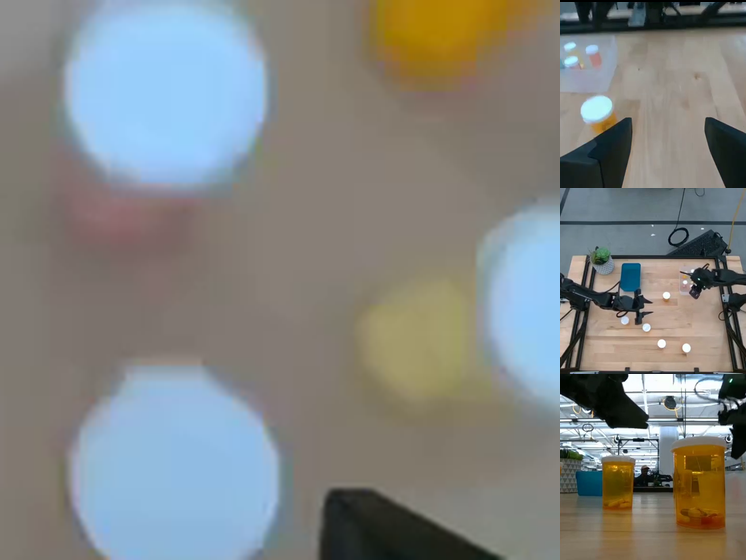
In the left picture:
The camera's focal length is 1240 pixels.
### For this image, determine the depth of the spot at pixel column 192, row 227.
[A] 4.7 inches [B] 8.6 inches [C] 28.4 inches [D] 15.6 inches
[B]

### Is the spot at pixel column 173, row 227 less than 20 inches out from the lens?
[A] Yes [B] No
[A]

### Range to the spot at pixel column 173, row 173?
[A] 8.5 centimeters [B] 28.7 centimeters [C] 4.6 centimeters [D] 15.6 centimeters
[D]

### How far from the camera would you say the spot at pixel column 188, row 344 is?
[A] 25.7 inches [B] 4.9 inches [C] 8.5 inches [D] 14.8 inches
[C]

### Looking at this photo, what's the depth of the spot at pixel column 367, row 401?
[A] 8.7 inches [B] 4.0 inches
[A]

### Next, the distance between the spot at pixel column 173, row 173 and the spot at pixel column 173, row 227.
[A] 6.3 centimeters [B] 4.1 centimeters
[A]

